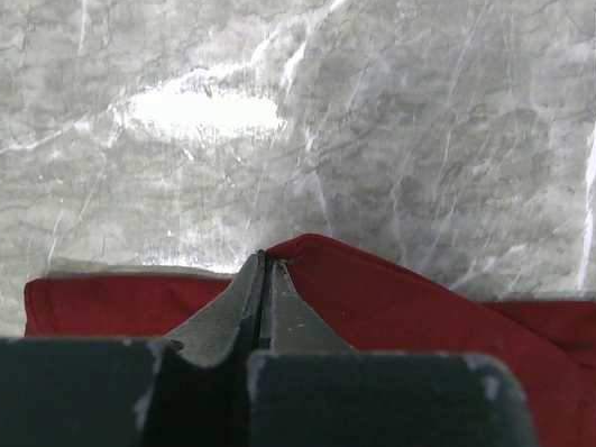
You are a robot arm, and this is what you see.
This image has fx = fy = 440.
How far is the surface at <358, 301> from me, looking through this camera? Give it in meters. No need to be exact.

Close to 0.21 m.

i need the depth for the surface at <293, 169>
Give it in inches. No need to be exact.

Estimated at 8 in.

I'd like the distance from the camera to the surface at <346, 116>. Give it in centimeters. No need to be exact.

It's 20 cm away.

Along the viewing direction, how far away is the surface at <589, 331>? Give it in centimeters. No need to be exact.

Maybe 22 cm.

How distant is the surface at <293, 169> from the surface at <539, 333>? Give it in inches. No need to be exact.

Straight line: 6 in.

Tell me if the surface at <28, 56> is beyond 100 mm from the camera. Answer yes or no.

yes

